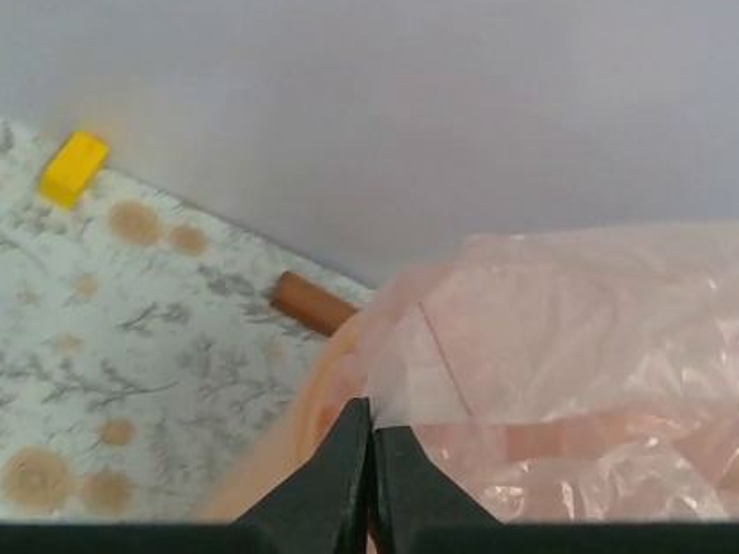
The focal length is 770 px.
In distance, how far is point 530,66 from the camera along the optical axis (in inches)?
18.30

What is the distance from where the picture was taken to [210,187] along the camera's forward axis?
58.4cm

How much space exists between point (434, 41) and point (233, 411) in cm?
27.7

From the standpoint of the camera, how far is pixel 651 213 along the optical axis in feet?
1.792

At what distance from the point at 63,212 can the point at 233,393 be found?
0.575ft

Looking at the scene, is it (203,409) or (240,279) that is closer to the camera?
(203,409)

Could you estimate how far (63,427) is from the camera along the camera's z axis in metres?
0.465

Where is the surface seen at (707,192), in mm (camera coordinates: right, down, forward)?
(234, -58, 523)

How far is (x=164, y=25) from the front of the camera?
0.478m

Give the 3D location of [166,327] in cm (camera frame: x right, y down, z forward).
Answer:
(-14.2, 3.6, 53.5)

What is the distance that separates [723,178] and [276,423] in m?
0.350

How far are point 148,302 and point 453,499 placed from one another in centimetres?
47.5

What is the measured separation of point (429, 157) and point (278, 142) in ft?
0.348

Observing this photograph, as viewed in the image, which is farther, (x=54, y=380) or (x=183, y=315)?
(x=183, y=315)

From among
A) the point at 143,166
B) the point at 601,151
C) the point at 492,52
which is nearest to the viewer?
the point at 492,52

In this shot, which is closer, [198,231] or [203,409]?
[203,409]

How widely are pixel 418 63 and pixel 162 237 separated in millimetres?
232

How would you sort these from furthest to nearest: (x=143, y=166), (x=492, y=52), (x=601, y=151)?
(x=143, y=166)
(x=601, y=151)
(x=492, y=52)

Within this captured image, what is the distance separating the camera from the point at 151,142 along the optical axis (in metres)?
0.557

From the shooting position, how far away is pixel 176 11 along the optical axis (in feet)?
1.539

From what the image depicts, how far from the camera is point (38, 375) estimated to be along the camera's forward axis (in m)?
0.474

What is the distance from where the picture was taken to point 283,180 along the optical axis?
1.868 feet

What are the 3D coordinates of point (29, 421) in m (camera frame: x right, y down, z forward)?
(-0.204, 0.087, 0.456)
